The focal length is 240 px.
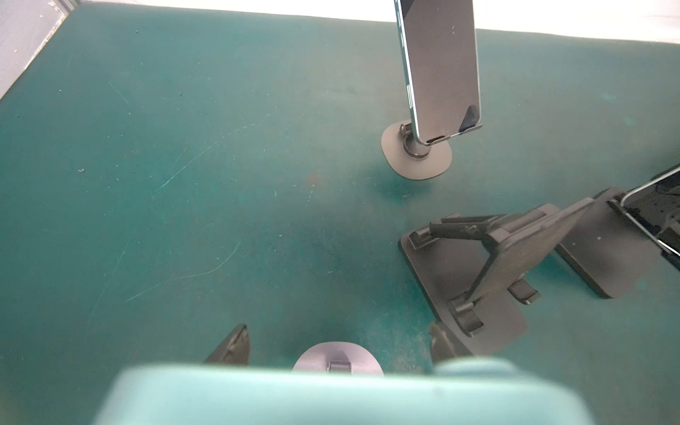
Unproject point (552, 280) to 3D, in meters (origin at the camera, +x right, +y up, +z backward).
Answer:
(0.212, -0.070, -0.232)

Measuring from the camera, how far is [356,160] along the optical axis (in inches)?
11.19

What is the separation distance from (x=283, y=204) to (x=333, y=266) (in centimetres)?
8.2

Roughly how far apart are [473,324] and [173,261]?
0.882 feet

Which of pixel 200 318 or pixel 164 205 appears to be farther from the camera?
pixel 164 205

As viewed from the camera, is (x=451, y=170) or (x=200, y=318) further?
(x=451, y=170)

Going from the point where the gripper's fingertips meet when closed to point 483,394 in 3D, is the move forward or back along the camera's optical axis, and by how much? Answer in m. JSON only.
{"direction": "back", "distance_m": 0.033}

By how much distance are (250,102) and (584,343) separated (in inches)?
16.83

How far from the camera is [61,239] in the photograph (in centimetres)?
23.6

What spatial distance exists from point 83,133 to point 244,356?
14.68 inches

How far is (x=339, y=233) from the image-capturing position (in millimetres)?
247

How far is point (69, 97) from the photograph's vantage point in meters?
0.31

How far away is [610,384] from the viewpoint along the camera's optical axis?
0.20m

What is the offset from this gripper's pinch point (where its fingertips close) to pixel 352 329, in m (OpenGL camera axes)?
(0.016, -0.053, -0.117)

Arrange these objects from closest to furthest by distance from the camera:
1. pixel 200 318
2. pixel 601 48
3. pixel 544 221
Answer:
pixel 544 221 → pixel 200 318 → pixel 601 48

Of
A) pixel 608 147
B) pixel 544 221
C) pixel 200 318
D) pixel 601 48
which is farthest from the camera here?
pixel 601 48

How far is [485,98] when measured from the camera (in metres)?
0.33

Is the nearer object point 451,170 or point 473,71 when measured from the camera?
point 473,71

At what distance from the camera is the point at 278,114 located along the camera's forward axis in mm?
311

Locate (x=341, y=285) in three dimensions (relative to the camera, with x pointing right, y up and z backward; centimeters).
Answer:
(0.5, -7.3, -22.6)

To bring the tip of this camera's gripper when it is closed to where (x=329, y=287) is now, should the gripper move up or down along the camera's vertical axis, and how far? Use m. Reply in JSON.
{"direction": "down", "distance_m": 0.023}

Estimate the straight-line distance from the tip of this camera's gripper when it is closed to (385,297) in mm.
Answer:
140

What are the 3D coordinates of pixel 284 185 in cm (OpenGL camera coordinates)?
(-5.7, 1.9, -26.8)

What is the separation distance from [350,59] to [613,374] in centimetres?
43.0

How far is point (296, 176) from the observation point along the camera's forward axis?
273 mm

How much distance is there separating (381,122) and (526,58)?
0.27 m

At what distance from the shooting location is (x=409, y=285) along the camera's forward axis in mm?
227
